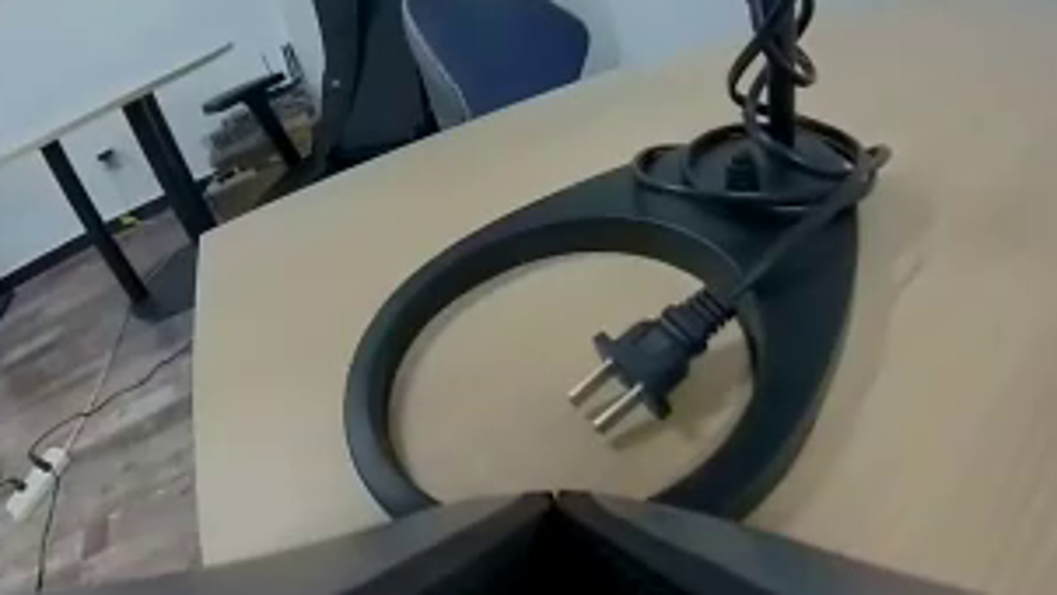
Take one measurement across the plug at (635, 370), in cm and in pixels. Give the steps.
True span ≈ 4.3 cm
Opposite edges: (596, 429), (681, 301)
Span in the image = √((681 - 596)² + (429 - 301)²) = 154 px
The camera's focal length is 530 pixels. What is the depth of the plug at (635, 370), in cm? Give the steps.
Depth = focal length · true span / span in the image = 530 · 4.3 / 154 = 14.8 cm
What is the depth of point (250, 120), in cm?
225.0
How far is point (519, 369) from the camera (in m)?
0.17
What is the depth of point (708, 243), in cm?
17.9
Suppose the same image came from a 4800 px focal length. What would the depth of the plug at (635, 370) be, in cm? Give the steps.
Depth = focal length · true span / span in the image = 4800 · 4.3 / 154 = 134.0 cm
